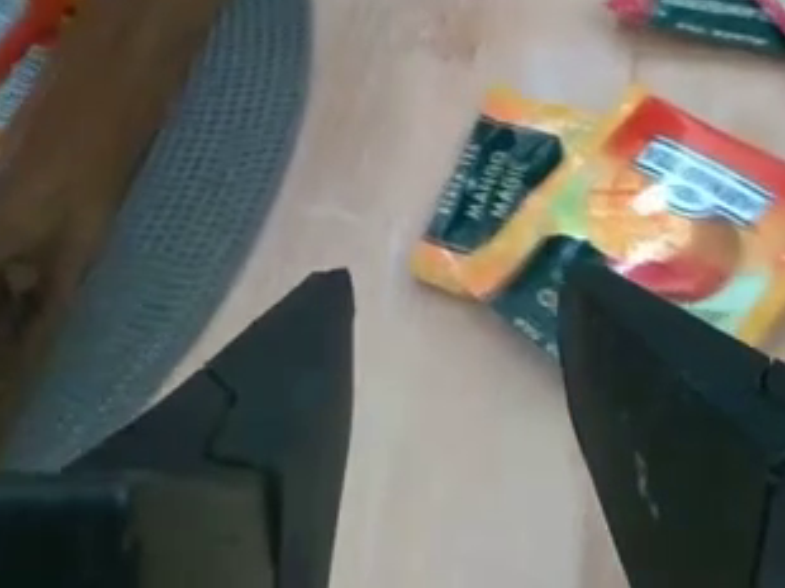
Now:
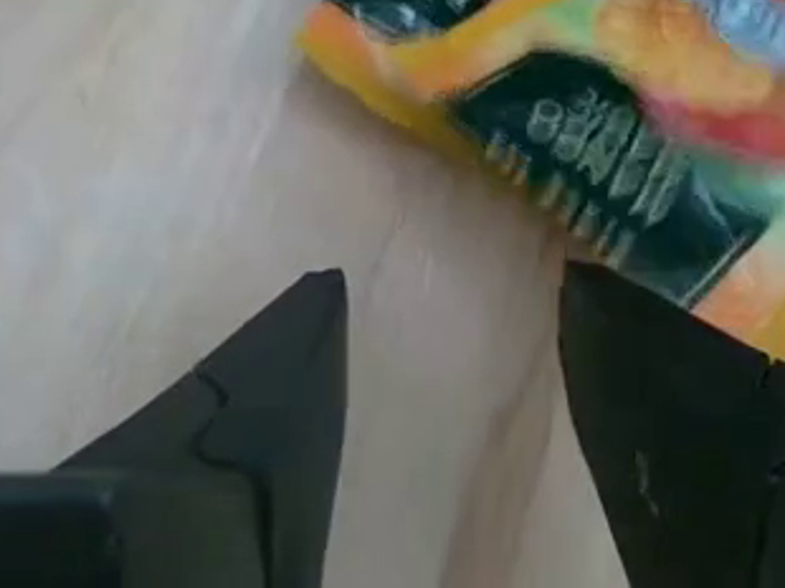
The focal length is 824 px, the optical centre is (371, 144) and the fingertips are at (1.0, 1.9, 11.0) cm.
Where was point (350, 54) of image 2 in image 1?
[440, 268]
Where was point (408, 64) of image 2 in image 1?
[473, 269]
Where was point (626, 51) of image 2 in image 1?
[599, 227]
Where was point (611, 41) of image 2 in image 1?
[591, 221]
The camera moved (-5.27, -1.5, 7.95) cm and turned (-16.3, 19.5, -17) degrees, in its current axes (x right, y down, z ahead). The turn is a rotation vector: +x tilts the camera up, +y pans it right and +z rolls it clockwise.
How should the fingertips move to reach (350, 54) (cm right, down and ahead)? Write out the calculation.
In image 1: (440, 268)
Lens distortion: small
Corrected for the turn = (440, 268) rotated by (16.3, -19.5, 17) degrees = (152, 6)
Parallax in x = 152 - 350 = -198 px
Pixels from centre = 152 - 371 = -219 px
Depth = (focal length * move right - pixels from centre * move ahead) / parallax = (824 * (-5.27) - (-219) * 7.95) / (-198) = (-4342.48 - (-1741.05)) / (-198) = -2601.43 / (-198) = 13.1 cm
Right of the camera = (x - centre x) * depth / focal length = (350 - 371) * 13.1 / 824 = -0.3 cm
Down from the camera = (y - centre y) * depth / focal length = (54 - 144) * 13.1 / 824 = -1.4 cm
Offset = (right, down, depth) - fingertips = (-0.3, -1.4, 13.1) - (1.0, 1.9, 11.0) = (-1.3, -3.3, 2.1) cm
Between the fingers? no
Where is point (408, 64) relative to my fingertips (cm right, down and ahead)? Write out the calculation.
In image 1: (473, 269)
Lens distortion: small
Corrected for the turn = (473, 269) rotated by (16.3, -19.5, 17) degrees = (185, 16)
Parallax in x = 185 - 408 = -223 px
Pixels from centre = 185 - 371 = -186 px
Depth = (focal length * move right - pixels from centre * move ahead) / parallax = (824 * (-5.27) - (-186) * 7.95) / (-223) = (-4342.48 - (-1478.7)) / (-223) = -2863.78 / (-223) = 12.8 cm
Right of the camera = (x - centre x) * depth / focal length = (408 - 371) * 12.8 / 824 = 0.6 cm
Down from the camera = (y - centre y) * depth / focal length = (64 - 144) * 12.8 / 824 = -1.2 cm
Offset = (right, down, depth) - fingertips = (0.6, -1.2, 12.8) - (1.0, 1.9, 11.0) = (-0.4, -3.1, 1.8) cm
Between the fingers? no
